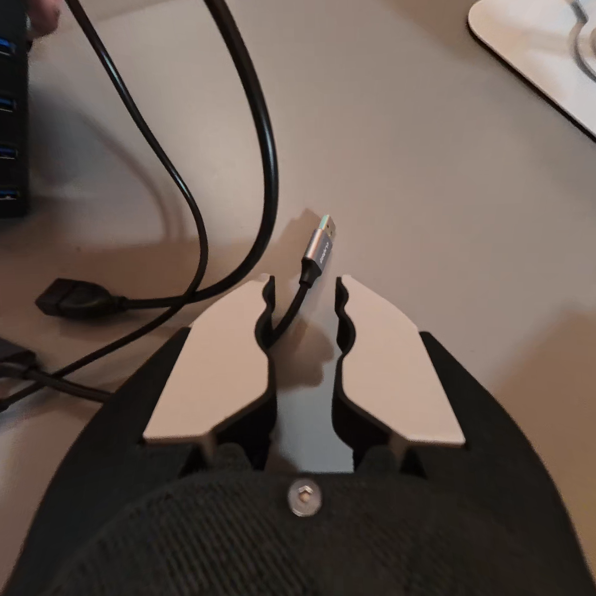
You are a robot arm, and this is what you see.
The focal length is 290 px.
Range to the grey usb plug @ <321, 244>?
16.2 centimetres

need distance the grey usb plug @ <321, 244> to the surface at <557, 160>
18.7 centimetres

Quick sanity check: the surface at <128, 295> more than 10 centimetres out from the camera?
yep

